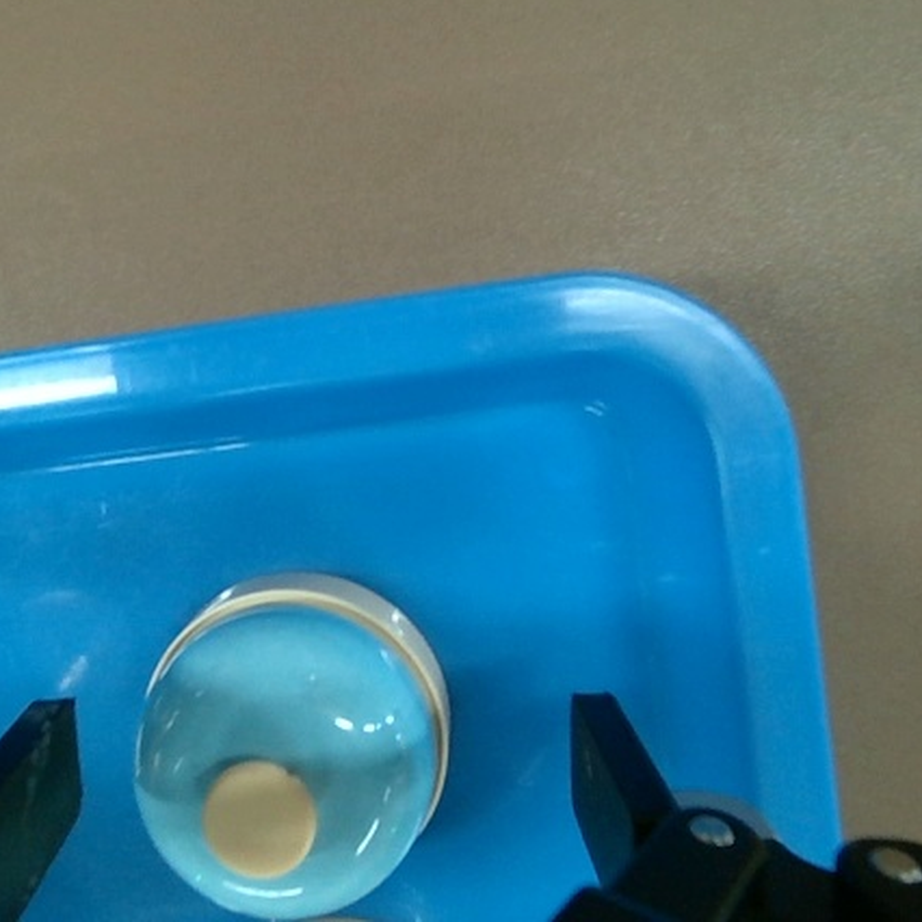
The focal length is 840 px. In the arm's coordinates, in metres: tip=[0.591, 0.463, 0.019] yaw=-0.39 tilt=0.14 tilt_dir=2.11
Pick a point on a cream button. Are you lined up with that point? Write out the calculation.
Cream button: at (260, 821)
Where the gripper would land: (324, 710)
Error right in the picture: about -0.006 m
Error up in the picture: about -0.009 m
Picture right, in the arm's axes = (cos(yaw), sin(yaw)) = (cos(-0.39), sin(-0.39)) = (0.925, -0.380)
Picture up, in the arm's axes = (-sin(yaw), cos(yaw)) = (0.380, 0.925)
Move = error right * picture right + error up * picture up = -0.006 * (0.925, -0.380) + (-0.009) * (0.380, 0.925) = (-0.009, -0.006) m
New position = tip + move = (0.591, 0.463) + (-0.009, -0.006) = (0.582, 0.457) m
Distance to move = sqrt((-0.009)^2 + (-0.006)^2) = 0.011 m
Lined up (within 0.02 m)? 0.011 < 0.02, so yes
